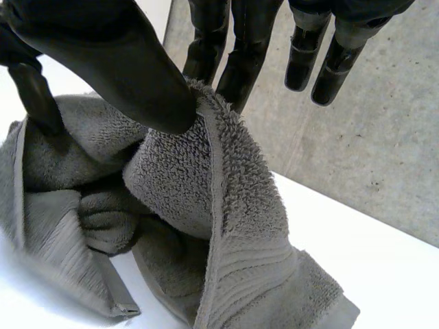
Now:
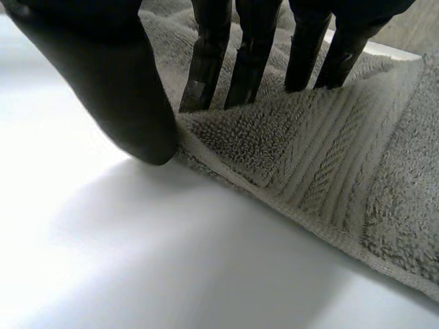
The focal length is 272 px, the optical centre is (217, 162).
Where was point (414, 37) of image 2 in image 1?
[290, 168]
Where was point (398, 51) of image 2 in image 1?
[281, 177]
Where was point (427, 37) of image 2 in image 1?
[298, 169]
